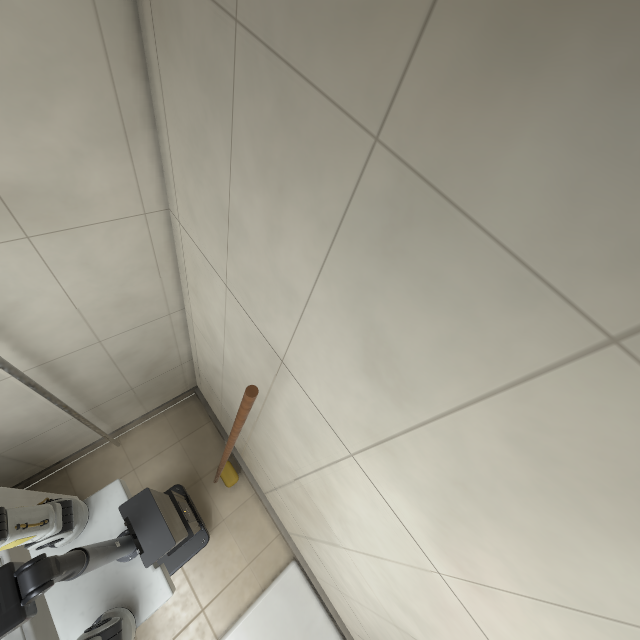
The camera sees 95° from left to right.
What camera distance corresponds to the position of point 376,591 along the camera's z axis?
1.04m

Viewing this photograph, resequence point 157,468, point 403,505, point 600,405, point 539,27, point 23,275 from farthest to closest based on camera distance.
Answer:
point 157,468, point 23,275, point 403,505, point 600,405, point 539,27

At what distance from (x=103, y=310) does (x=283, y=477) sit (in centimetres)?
107.8

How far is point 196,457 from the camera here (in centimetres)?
216.4

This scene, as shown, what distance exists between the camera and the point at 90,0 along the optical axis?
0.55 meters

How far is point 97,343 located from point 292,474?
1.02 metres

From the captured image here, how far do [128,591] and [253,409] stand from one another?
0.66 metres

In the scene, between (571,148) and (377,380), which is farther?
(377,380)

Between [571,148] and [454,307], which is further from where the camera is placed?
[454,307]

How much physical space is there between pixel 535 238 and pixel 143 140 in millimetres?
950

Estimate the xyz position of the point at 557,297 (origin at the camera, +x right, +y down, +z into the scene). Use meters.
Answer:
(0.215, -0.020, 0.262)

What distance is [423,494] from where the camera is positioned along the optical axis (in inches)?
21.88

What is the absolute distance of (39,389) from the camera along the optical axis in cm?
111.1

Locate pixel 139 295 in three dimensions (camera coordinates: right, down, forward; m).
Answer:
(-0.753, -0.102, 1.208)

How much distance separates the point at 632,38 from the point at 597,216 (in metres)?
0.10

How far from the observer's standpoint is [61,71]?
1.962 feet

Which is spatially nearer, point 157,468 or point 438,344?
point 438,344

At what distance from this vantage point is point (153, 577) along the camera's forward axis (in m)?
0.93

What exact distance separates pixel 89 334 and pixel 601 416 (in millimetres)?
1530

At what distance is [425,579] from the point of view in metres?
0.70

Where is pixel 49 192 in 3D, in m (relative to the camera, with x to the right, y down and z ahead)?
(-0.693, -0.327, 0.742)

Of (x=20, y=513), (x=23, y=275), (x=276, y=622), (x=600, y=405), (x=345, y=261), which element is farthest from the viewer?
(x=276, y=622)

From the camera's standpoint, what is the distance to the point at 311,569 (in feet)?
6.25
